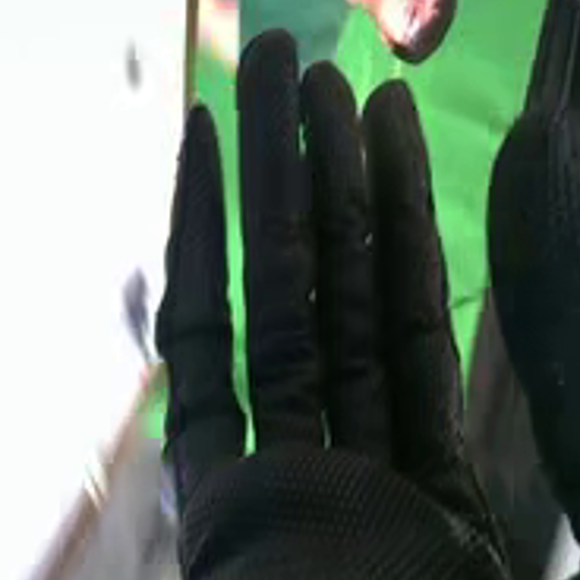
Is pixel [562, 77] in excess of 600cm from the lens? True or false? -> False
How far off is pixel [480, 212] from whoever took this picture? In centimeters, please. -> About 149.1cm
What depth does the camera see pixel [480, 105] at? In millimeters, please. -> About 1432mm
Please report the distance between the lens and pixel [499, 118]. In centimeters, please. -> About 144.3cm
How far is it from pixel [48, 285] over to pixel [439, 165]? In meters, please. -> About 1.492m
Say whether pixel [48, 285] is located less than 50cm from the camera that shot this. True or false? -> True
